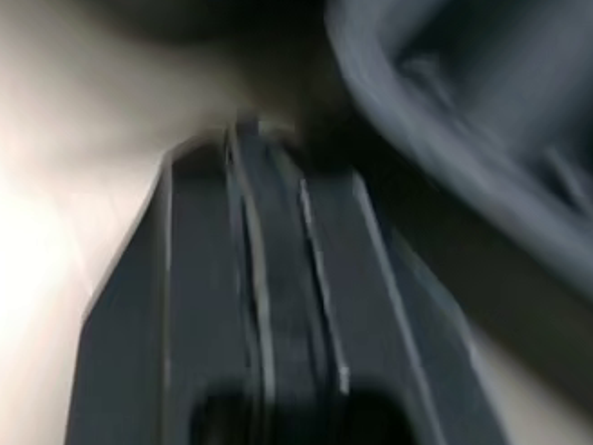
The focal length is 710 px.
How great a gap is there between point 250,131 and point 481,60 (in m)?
0.034

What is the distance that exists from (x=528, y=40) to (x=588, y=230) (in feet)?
0.116

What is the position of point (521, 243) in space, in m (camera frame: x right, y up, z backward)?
(0.024, -0.002, -0.079)

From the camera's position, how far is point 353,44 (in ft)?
0.279

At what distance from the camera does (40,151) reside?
9.5 cm

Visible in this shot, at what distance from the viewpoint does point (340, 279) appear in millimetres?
65

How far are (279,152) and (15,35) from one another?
0.049 meters

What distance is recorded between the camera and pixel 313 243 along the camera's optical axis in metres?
0.068

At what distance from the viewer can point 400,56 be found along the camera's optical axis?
0.093 meters

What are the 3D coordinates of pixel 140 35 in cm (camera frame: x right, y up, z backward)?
(-2.4, 2.9, -10.5)

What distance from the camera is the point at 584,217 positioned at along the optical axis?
0.082m

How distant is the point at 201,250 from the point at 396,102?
0.031 meters

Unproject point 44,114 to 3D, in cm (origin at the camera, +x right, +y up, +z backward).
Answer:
(-3.6, 1.5, -9.8)

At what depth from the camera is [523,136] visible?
9.3cm

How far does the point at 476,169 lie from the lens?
79 millimetres

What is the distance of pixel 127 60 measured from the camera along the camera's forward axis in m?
0.104

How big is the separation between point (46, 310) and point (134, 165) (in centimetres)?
2.3

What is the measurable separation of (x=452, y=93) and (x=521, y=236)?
0.024 metres
